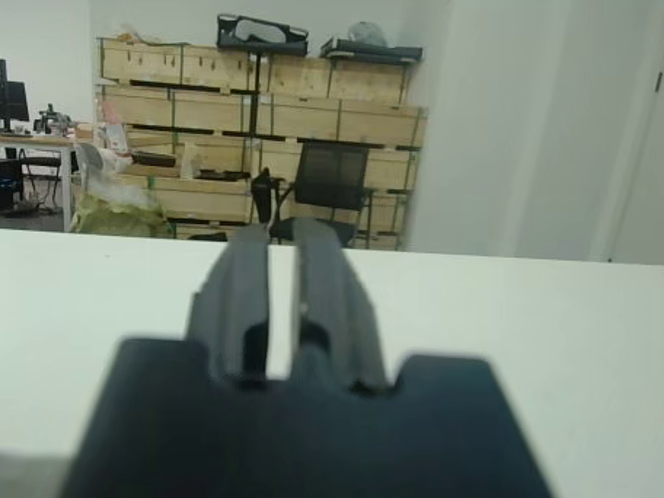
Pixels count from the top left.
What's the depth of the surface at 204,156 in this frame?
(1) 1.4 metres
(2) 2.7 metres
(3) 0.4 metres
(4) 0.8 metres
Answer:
(2)
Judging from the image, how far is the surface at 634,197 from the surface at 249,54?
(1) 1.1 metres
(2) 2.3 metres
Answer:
(2)
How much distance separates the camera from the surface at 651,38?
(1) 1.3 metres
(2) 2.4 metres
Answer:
(2)
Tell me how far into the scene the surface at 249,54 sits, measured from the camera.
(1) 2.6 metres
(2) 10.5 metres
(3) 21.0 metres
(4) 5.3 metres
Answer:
(1)
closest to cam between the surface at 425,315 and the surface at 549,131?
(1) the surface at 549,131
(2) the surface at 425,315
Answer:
(2)
